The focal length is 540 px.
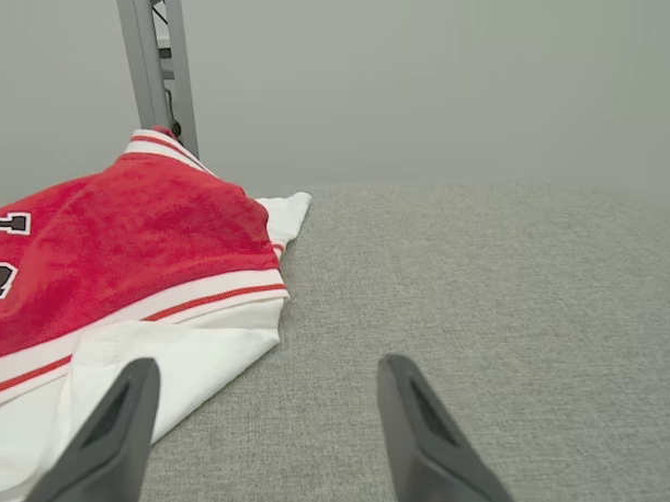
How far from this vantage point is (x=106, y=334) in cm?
21.4

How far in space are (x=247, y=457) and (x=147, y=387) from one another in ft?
0.356

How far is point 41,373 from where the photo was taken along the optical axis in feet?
0.663

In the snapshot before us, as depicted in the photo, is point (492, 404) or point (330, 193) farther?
point (330, 193)

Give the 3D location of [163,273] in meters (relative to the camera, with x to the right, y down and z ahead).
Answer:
(-0.076, 0.009, 0.234)

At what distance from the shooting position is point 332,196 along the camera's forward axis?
0.418 metres

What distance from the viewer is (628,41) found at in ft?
2.362

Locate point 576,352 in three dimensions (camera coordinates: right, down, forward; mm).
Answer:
(108, 46, 257)

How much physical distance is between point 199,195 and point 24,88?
0.522 meters

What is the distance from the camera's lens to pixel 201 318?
9.01 inches

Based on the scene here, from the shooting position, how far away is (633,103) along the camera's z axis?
29.86 inches

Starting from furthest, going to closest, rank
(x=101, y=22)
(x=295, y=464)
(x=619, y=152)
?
(x=619, y=152) → (x=101, y=22) → (x=295, y=464)

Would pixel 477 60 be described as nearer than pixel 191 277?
No

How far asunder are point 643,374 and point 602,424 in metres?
0.043

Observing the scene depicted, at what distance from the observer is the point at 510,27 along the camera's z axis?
69.5 centimetres

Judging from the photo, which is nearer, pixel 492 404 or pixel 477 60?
pixel 492 404

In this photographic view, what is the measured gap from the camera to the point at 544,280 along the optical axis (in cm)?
31.1

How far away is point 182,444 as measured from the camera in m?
0.190

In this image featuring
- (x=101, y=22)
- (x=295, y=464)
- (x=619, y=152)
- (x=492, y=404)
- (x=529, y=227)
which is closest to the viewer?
(x=295, y=464)

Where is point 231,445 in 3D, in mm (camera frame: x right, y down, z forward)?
(-38, 72, 191)

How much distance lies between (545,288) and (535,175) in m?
0.524

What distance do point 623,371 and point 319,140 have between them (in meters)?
0.538

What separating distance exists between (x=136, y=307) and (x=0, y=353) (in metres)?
0.058
